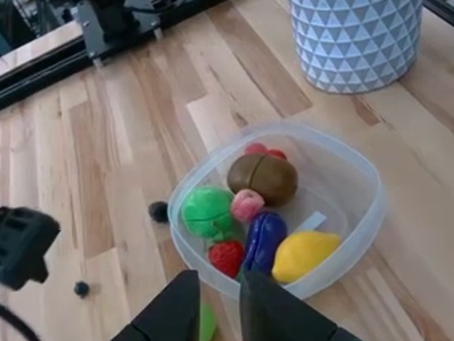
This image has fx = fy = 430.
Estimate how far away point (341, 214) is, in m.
0.399
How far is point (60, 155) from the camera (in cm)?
59.0
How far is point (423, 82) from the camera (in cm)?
45.6
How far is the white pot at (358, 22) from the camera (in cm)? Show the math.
Real size: about 12.3 cm
Opposite edges: (294, 33), (418, 33)
Apparent size = 418 - 294 = 124 px
Depth = focal length * real size / apparent size = 430 * 12.3 / 124 = 42.7 cm
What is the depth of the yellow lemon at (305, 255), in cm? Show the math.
Real size: about 3.0 cm
Opposite edges: (291, 236), (314, 267)
Apparent size = sqrt((314 - 291)^2 + (267 - 236)^2) = 39 px
Depth = focal length * real size / apparent size = 430 * 3.0 / 39 = 33.1 cm
